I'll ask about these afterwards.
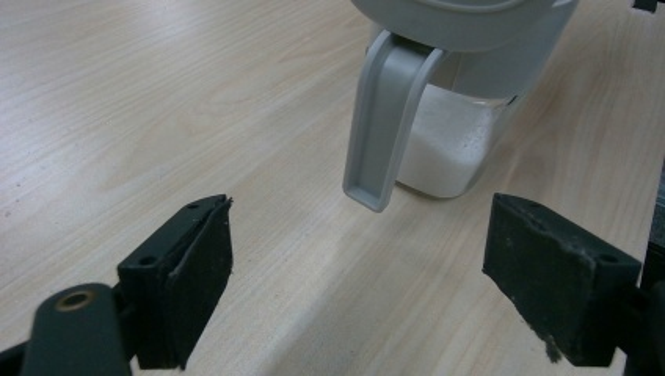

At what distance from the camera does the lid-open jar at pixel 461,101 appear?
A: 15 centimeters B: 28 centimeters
A: 15 centimeters
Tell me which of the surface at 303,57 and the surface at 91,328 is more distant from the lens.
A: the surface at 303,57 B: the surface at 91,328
A: the surface at 303,57
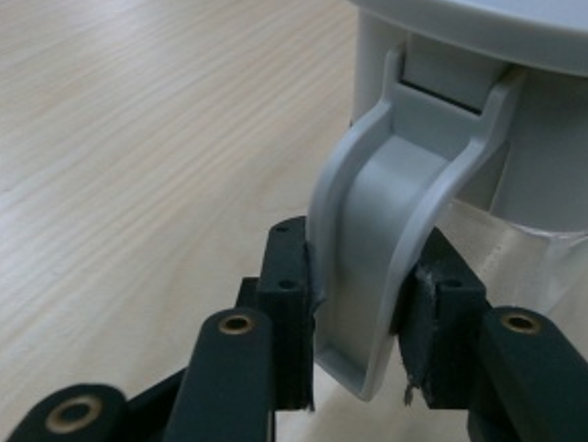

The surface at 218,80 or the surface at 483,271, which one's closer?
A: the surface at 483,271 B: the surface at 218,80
A: the surface at 483,271
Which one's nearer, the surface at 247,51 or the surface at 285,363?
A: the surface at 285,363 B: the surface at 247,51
A: the surface at 285,363
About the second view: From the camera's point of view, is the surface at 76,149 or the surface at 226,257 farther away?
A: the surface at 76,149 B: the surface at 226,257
A: the surface at 76,149
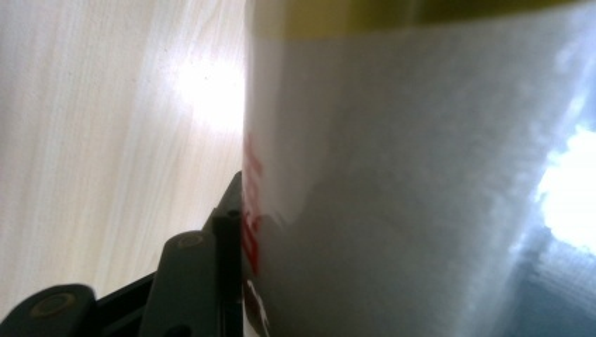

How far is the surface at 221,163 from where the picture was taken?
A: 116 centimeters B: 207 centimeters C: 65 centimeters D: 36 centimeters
D: 36 centimeters
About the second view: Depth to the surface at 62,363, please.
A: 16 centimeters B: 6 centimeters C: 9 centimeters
A: 16 centimeters
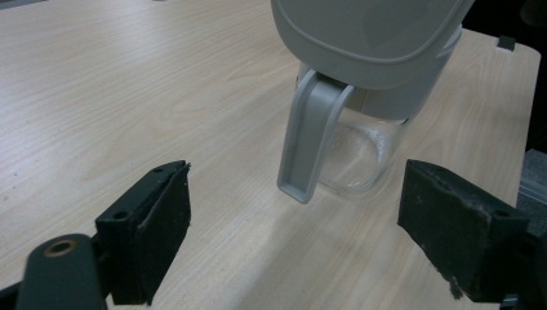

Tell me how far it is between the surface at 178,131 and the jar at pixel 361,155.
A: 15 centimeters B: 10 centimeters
A: 15 centimeters
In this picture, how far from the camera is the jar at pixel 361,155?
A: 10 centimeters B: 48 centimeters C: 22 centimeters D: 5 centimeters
C: 22 centimeters
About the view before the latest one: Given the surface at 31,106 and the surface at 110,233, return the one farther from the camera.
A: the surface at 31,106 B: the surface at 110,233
B: the surface at 110,233
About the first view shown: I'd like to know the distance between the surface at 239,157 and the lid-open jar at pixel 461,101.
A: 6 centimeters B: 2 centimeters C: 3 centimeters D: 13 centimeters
D: 13 centimeters
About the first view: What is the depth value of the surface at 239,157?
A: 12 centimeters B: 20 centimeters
B: 20 centimeters
